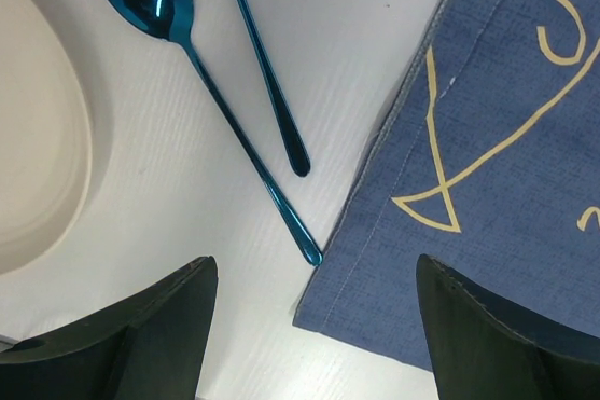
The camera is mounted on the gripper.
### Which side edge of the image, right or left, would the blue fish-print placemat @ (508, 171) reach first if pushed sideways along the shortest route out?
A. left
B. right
B. right

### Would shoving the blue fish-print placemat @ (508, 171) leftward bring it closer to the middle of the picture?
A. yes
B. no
A. yes

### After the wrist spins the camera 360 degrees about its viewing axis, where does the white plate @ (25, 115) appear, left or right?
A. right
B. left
B. left

